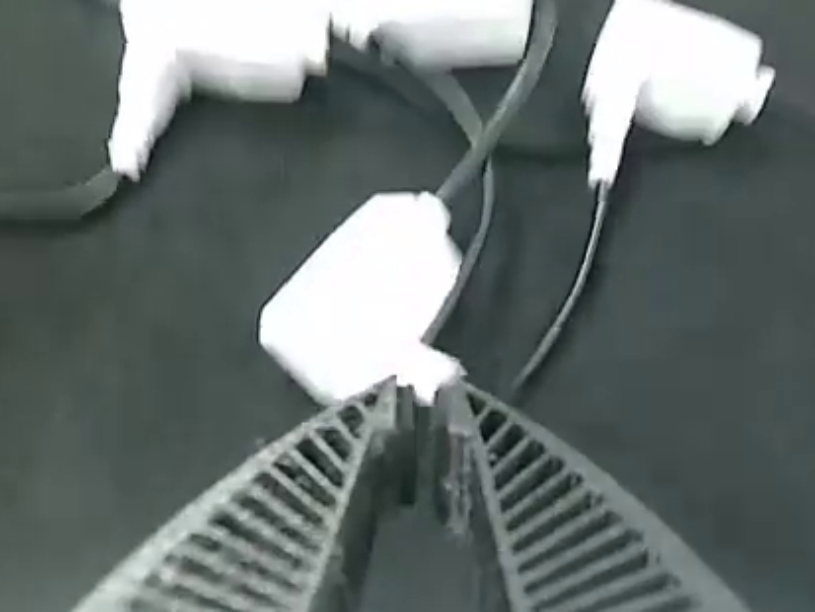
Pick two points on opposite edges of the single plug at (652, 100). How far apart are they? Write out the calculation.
Physical span ~ 4.7 cm
Endpoints: (585, 78), (729, 126)
Span in the image = sqrt((729 - 585)**2 + (126 - 78)**2) = 152 px
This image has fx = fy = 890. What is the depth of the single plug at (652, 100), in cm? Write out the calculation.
Depth = focal length * physical span / span in the image = 890 * 4.7 / 152 = 27.5 cm
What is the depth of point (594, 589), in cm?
8.9
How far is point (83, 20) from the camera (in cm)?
27.1
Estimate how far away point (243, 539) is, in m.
0.094
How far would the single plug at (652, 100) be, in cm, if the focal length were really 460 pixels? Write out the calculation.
Depth = focal length * physical span / span in the image = 460 * 4.7 / 152 = 14.2 cm
